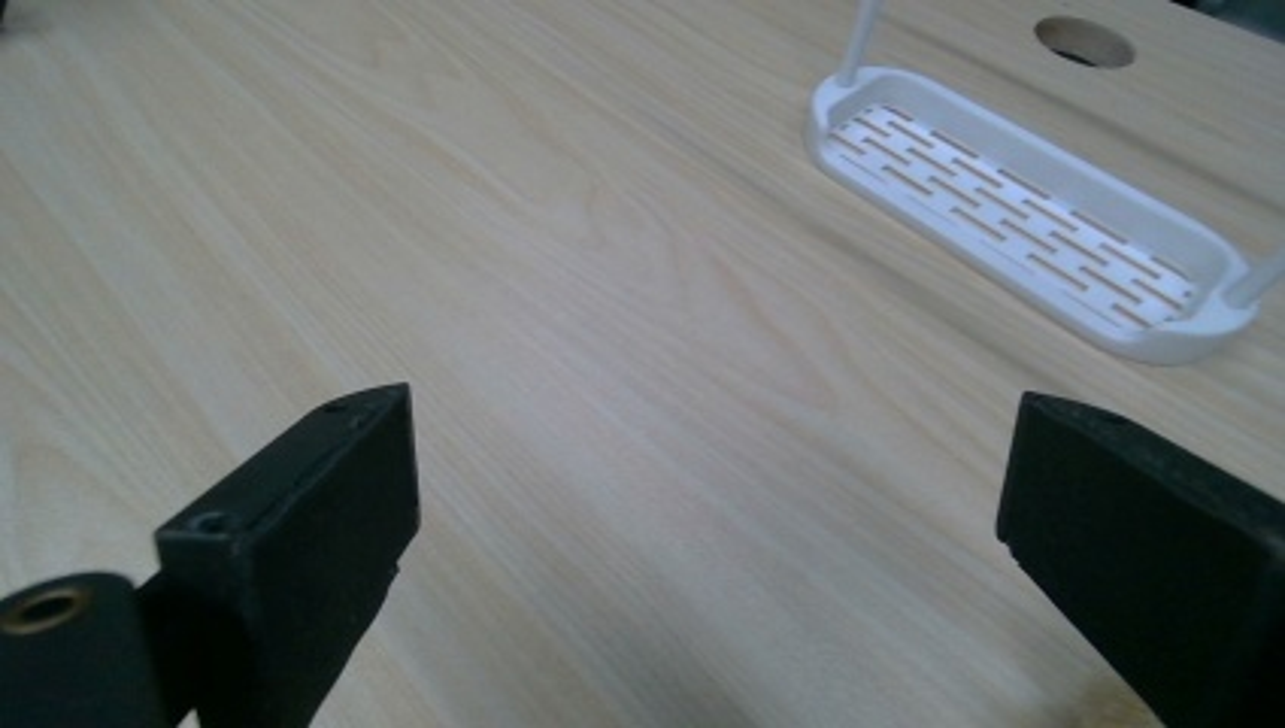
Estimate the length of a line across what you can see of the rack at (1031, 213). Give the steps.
Physical size: about 16.5 cm
Edges: (830, 76), (1240, 329)
Apparent size = sqrt((1240 - 830)^2 + (329 - 76)^2) = 482 px
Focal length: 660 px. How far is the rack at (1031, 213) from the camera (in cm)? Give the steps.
Distance from the camera = focal length * physical size / apparent size = 660 * 16.5 / 482 = 22.6 cm
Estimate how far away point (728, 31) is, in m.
0.317
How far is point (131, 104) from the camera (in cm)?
25.9
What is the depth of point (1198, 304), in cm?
21.3
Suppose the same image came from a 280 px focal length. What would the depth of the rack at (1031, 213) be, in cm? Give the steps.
Distance from the camera = focal length * physical size / apparent size = 280 * 16.5 / 482 = 9.6 cm
